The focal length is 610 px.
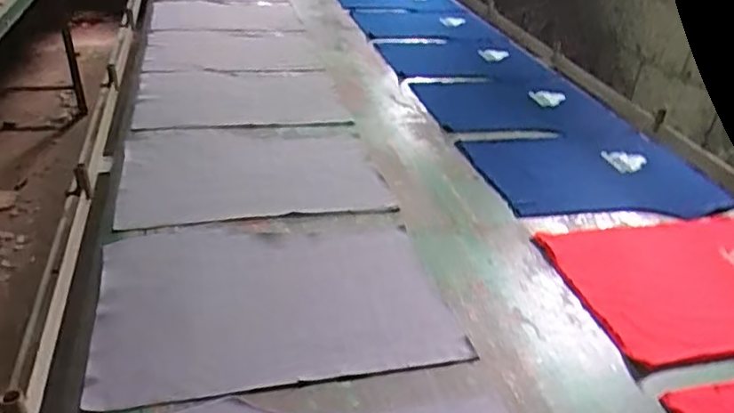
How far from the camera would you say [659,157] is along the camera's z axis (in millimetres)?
1306

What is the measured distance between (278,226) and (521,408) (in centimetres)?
48.7

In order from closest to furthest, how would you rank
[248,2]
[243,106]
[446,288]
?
[446,288]
[243,106]
[248,2]

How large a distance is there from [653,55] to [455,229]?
1.402 meters

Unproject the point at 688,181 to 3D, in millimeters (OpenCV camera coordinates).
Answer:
(644, -51, 1220)

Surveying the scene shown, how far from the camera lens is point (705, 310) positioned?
90.2 centimetres

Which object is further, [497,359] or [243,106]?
[243,106]

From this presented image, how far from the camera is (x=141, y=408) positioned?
2.273 feet

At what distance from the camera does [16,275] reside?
209.0 centimetres

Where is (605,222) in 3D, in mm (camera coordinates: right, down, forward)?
(430, 30, 1096)

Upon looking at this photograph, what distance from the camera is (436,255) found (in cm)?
97.5

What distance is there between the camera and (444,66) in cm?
174.6

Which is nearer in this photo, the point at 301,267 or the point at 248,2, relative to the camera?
the point at 301,267

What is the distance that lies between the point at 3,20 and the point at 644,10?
2.076 m

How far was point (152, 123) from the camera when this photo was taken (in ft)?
4.659

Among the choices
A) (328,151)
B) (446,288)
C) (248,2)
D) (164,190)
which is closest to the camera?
(446,288)

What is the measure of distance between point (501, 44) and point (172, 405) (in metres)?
1.544

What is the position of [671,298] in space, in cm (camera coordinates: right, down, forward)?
(46.0, 13.9, 92.1)

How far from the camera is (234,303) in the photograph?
2.786ft

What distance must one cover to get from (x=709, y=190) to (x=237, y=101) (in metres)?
1.042

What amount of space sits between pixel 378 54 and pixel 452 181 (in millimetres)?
736

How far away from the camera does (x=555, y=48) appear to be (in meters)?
1.866

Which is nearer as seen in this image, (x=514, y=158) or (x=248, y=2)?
(x=514, y=158)
